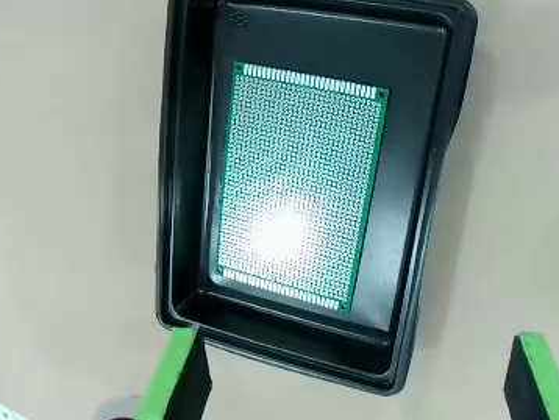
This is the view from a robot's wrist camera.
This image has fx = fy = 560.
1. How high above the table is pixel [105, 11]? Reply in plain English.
Its height is 0.0 centimetres.
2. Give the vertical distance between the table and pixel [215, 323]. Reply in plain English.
Its height is 2.3 centimetres.
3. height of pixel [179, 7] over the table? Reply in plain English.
Its height is 2.7 centimetres.
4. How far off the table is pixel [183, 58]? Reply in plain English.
It's 2.5 centimetres up.
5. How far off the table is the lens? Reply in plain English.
The camera is at 25.5 centimetres.
